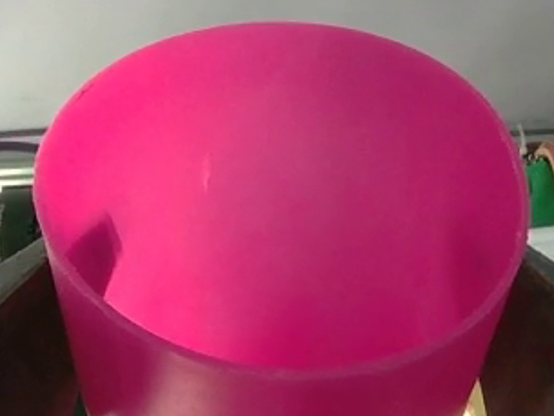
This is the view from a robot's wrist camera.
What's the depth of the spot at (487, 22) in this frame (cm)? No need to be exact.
69 centimeters
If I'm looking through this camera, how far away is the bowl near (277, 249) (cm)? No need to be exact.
16 centimeters
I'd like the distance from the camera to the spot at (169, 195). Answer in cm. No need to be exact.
15 centimeters
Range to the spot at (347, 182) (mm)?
155 millimeters
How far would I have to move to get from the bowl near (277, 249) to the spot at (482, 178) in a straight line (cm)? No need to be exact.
5 centimeters
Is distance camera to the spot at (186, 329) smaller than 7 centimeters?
No
